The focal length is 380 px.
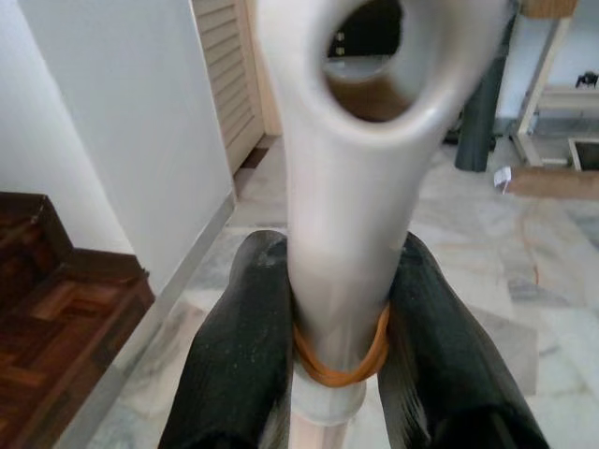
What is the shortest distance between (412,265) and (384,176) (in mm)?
23

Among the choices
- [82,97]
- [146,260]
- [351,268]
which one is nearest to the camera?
[351,268]

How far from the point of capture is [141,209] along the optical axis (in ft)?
2.977

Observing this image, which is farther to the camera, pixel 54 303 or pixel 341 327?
pixel 54 303

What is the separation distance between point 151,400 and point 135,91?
703 millimetres

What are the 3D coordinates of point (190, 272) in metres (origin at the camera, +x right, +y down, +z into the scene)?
(-0.342, 0.151, 1.154)

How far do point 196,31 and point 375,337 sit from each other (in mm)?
1210

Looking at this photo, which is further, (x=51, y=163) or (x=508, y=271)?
(x=508, y=271)

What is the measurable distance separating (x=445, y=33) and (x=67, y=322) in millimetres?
969

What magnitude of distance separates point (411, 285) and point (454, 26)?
4.5 cm

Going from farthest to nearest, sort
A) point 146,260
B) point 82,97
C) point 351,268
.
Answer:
point 146,260, point 82,97, point 351,268

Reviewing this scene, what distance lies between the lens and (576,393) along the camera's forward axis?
825 millimetres

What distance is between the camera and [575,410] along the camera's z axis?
0.801 metres

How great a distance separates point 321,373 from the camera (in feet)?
0.257

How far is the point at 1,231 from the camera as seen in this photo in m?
0.848

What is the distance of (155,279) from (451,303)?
1.006m

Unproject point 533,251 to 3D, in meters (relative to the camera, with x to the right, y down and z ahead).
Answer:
(0.710, 0.088, 1.174)

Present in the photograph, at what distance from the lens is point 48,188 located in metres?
0.843

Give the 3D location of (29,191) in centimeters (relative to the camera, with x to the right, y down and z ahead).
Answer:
(-62.0, -7.1, 86.1)

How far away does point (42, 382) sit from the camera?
74.2cm

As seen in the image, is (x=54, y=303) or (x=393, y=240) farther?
(x=54, y=303)

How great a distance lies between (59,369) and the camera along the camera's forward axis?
75.8 centimetres

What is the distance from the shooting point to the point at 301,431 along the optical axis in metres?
0.105
